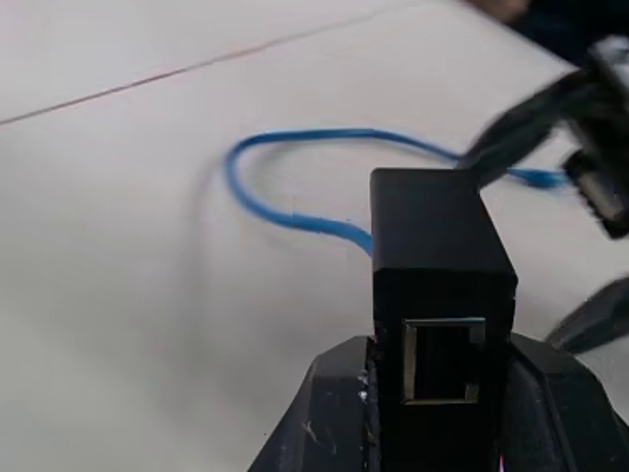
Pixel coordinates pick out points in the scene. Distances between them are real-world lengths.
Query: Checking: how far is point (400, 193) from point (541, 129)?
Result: 4.2 inches.
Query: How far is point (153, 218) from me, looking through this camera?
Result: 10.9 inches.
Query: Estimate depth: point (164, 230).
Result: 10.8 inches.
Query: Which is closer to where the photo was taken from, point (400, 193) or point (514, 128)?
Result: Point (400, 193).
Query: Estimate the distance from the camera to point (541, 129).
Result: 7.9 inches.
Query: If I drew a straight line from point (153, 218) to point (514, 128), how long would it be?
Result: 5.9 inches.
